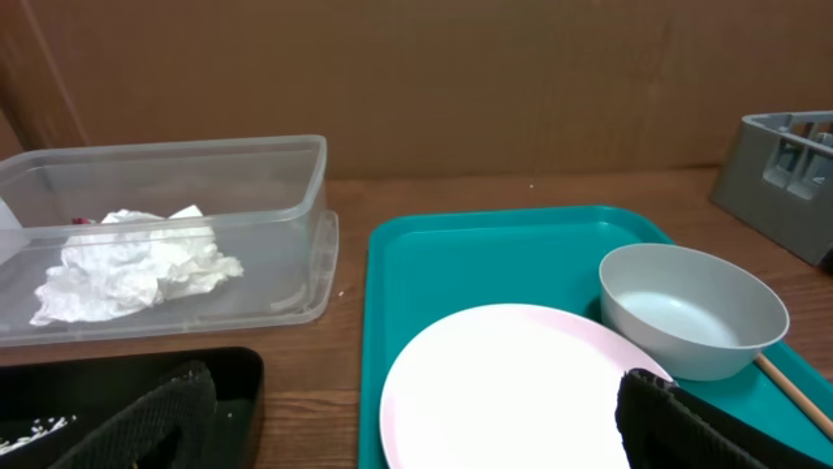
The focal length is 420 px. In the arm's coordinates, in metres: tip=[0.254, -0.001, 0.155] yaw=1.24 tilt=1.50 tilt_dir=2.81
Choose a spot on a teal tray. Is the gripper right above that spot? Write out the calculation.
Teal tray: pixel (430, 262)
Where the gripper would land: below the picture
Gap right in the picture ~ 0.013 m
Gap up in the picture ~ 0.287 m
Picture right, in the arm's axes = (cos(yaw), sin(yaw)) = (cos(1.24), sin(1.24)) = (0.325, 0.946)
Picture up, in the arm's axes = (-sin(yaw), cos(yaw)) = (-0.946, 0.325)
Move = gap right * picture right + gap up * picture up = 0.013 * (0.325, 0.946) + 0.287 * (-0.946, 0.325) = (-0.267, 0.106) m
Target = tip + move = (0.254, -0.001) + (-0.267, 0.106) = (-0.013, 0.105) m
Distance to move = sqrt((-0.267)**2 + 0.106**2) = 0.287 m
Lined up (within 0.02 m)? 0.287 >= 0.02, so no
